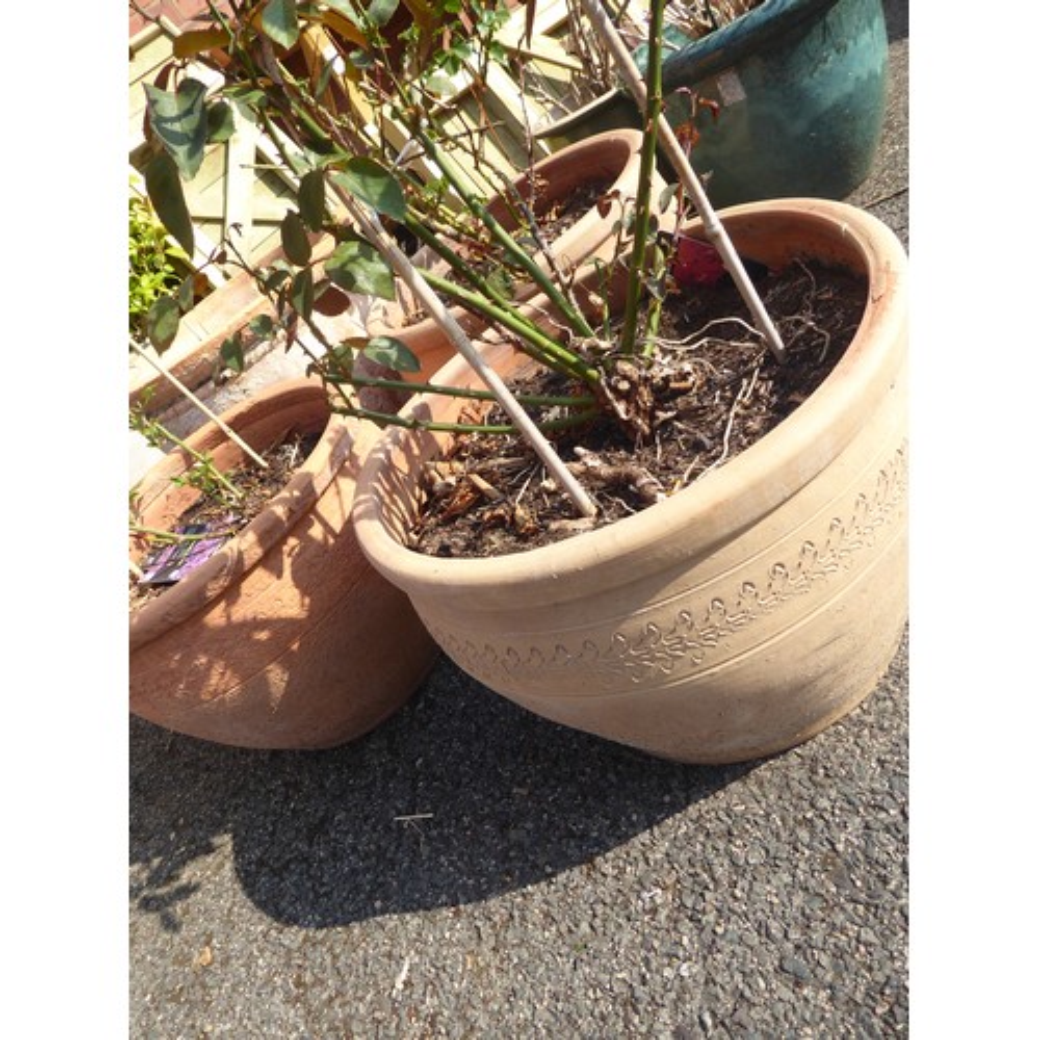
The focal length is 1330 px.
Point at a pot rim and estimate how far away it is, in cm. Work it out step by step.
Pixel: (712, 489)
Edges: (408, 589), (903, 315)
Size in the image = sqrt((903 - 408)**2 + (589 - 315)**2) = 566 px
True size ~ 45.3 cm
Depth = focal length * true size / size in the image = 1330 * 45.3 / 566 = 106.4 cm
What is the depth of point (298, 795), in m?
1.596
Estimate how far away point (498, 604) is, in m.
1.107
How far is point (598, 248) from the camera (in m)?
1.514
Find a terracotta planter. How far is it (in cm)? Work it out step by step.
Pixel: (704, 558)
Edges: (500, 691), (903, 412)
Size in the image = sqrt((903 - 500)**2 + (691 - 412)**2) = 490 px
True size ~ 41.3 cm
Depth = focal length * true size / size in the image = 1330 * 41.3 / 490 = 112.1 cm
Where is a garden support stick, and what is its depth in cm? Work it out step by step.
Pixel: (471, 352)
Edges: (346, 194), (591, 514)
Size in the image = sqrt((591 - 346)**2 + (514 - 194)**2) = 403 px
True size ~ 33.5 cm
Depth = focal length * true size / size in the image = 1330 * 33.5 / 403 = 110.6 cm
